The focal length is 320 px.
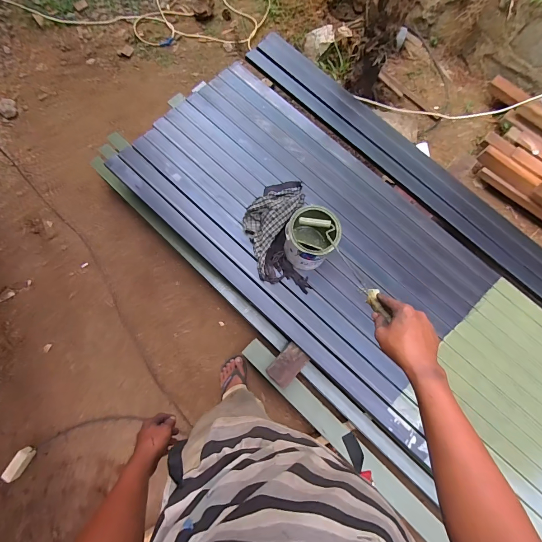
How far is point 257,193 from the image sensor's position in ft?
3.995

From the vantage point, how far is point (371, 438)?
1.132 meters

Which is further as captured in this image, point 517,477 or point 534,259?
point 534,259

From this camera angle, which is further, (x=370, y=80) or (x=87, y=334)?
(x=370, y=80)

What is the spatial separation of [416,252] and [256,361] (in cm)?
74.8

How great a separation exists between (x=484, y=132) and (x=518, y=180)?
35.5cm

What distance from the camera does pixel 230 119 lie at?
1305mm

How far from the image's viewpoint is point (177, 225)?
3.993ft

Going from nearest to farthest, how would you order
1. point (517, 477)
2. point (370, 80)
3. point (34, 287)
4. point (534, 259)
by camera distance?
1. point (517, 477)
2. point (534, 259)
3. point (34, 287)
4. point (370, 80)

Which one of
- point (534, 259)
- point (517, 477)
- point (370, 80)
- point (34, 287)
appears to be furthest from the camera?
point (370, 80)

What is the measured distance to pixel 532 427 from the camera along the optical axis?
3.590ft

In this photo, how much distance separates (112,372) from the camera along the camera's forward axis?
130.6 centimetres

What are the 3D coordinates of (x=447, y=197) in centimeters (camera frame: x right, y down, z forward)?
(71.3, -29.6, 128.4)

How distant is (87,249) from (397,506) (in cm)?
155.7

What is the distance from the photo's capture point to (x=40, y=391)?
1266 millimetres

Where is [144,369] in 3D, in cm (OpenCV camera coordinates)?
(-51.6, 40.3, 130.1)

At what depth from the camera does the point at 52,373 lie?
1.277 metres

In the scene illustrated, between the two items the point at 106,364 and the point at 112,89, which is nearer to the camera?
the point at 106,364

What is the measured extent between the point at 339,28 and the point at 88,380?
2126 millimetres

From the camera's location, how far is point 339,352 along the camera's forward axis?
1.143 meters

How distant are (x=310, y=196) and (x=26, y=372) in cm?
132.9

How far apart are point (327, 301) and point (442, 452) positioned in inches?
29.94

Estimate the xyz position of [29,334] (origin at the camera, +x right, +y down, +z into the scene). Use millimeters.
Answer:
(-995, 263, 1309)
